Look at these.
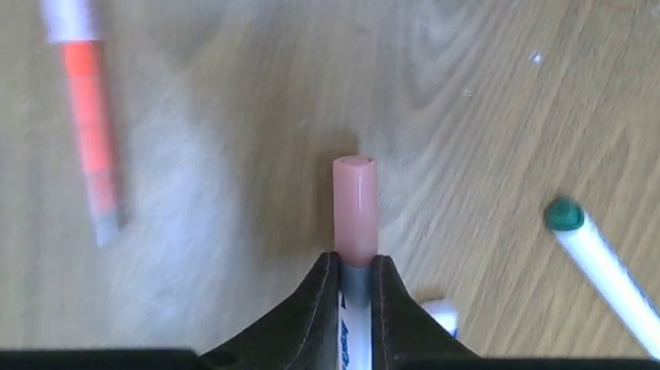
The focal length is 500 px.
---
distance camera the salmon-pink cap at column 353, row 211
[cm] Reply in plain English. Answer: Roughly 14.1cm from the viewpoint.
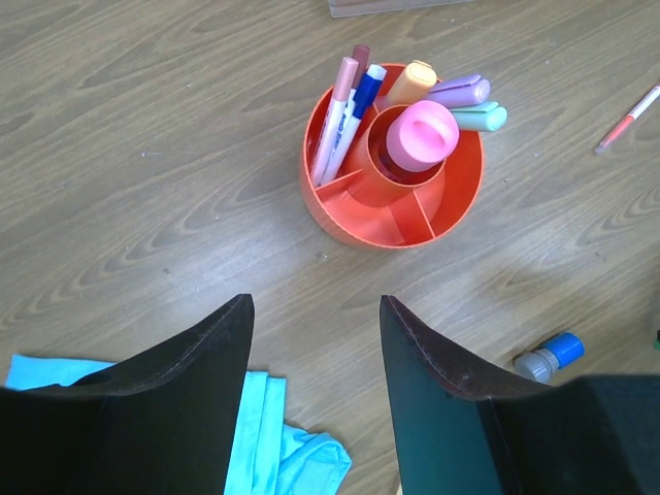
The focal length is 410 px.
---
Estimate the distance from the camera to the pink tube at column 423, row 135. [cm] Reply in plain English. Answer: It's roughly 26.0cm from the lens.
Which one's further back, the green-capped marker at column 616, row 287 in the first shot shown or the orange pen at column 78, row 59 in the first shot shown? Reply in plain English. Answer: The green-capped marker is farther.
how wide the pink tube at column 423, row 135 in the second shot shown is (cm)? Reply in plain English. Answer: About 4.2cm across.
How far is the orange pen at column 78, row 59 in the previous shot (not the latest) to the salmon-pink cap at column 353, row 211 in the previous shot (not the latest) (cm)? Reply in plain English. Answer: ~8.1cm
